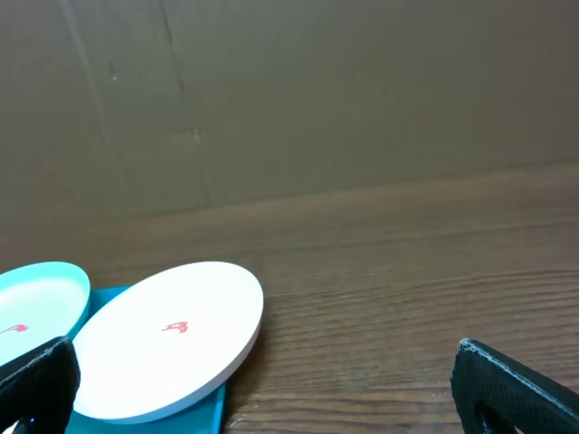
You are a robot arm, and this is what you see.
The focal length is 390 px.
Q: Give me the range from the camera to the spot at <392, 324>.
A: approx. 34.5 cm
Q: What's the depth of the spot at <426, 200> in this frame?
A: approx. 54.4 cm
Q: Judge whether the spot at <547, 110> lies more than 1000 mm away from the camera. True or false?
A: false
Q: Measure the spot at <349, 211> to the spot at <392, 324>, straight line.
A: approx. 22.8 cm
